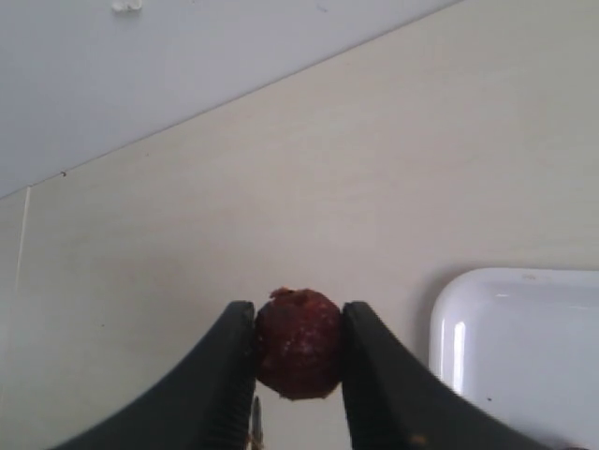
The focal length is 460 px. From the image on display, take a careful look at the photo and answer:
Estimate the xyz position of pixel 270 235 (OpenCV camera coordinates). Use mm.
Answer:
(-21, 23, 355)

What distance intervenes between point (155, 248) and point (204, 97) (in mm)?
159

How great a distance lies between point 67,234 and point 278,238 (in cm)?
39.2

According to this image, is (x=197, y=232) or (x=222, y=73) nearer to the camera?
(x=222, y=73)

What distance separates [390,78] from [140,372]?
34.7cm

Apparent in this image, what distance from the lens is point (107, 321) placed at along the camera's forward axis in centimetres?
50.2

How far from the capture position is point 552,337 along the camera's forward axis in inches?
8.30

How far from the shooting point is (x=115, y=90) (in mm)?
421

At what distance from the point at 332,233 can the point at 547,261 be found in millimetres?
133

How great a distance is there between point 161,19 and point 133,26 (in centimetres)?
2.5

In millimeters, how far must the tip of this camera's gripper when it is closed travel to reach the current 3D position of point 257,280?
238

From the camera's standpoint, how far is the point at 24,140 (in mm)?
561

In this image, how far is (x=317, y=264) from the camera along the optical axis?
31.7cm

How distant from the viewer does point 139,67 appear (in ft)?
1.237

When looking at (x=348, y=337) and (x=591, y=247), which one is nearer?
(x=348, y=337)

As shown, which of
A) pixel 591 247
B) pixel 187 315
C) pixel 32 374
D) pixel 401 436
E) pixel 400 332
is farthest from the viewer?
pixel 32 374

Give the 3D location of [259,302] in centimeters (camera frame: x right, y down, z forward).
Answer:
(-2.9, 7.3, 34.9)

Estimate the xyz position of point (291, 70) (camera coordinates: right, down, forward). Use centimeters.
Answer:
(-0.5, -10.9, 37.2)

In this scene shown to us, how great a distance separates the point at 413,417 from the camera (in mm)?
69

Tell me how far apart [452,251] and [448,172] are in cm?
4.5

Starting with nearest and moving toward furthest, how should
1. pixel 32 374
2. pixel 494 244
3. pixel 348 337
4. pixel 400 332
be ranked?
pixel 348 337 < pixel 494 244 < pixel 400 332 < pixel 32 374

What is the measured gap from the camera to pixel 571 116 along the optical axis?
22.4 centimetres

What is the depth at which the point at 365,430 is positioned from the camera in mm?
90

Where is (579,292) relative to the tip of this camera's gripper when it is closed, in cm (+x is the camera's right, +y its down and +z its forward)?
(12.4, 0.6, 8.4)

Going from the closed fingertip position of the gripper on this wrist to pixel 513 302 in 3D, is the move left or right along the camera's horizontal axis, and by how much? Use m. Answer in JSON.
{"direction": "right", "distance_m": 0.104}

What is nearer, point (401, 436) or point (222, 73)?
point (401, 436)

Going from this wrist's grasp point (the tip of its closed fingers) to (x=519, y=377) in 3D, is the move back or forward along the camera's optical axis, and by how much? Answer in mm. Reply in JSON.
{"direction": "forward", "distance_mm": 97}
